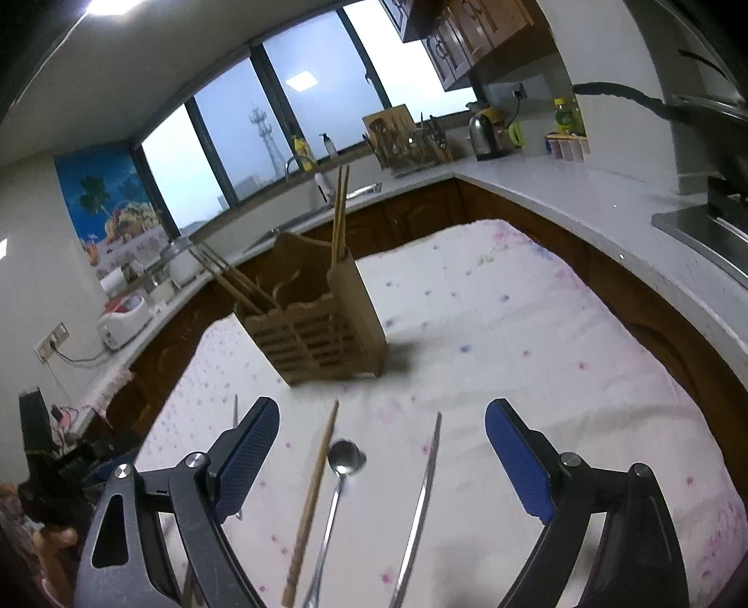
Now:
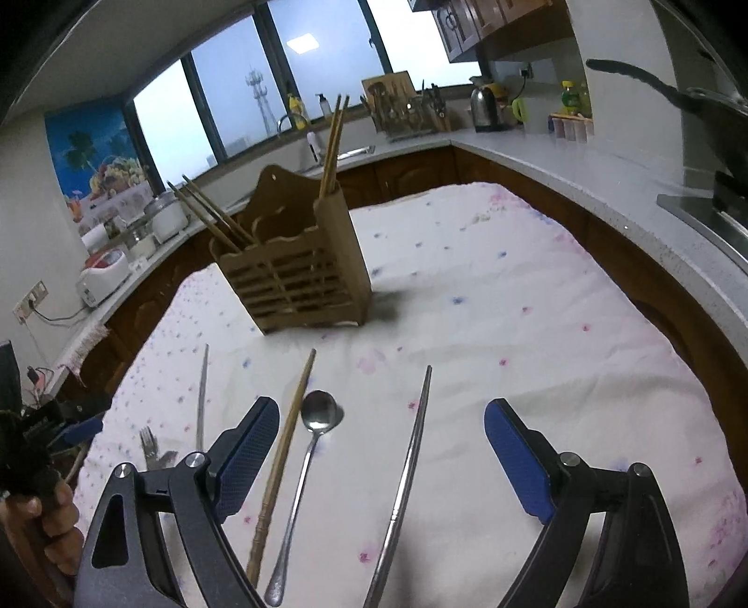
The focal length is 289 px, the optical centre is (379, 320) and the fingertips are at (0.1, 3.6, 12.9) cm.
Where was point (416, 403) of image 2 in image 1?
[429, 447]
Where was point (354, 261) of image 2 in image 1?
[368, 322]
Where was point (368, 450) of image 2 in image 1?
[388, 489]
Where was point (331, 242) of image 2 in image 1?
[346, 307]
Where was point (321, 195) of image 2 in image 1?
[333, 264]
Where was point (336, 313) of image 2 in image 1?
[355, 366]
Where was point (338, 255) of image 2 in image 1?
[353, 318]
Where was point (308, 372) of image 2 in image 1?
[333, 422]
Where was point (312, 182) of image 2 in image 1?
[324, 247]
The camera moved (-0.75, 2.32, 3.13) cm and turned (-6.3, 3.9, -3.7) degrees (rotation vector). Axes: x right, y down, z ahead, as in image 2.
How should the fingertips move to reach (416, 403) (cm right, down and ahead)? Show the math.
Same point in image 1: (429, 447)
Lens distortion: too large to triangulate
Depth ≈ 21.6 cm
Right of the camera ≈ 2.9 cm
Down from the camera ≈ 6.4 cm
From the fingertips = (right, down, depth) - fingertips = (2.9, 6.4, 21.6) - (0.1, 3.6, 12.9) = (2.8, 2.8, 8.7) cm
Between the fingers? no
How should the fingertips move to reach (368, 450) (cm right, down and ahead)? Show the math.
Same point in image 1: (388, 489)
Lens distortion: too large to triangulate
Depth ≈ 19.6 cm
Right of the camera ≈ -0.8 cm
Down from the camera ≈ 9.5 cm
From the fingertips = (right, down, depth) - fingertips = (-0.8, 9.5, 19.6) - (0.1, 3.6, 12.9) = (-0.9, 5.9, 6.7) cm
Between the fingers? no
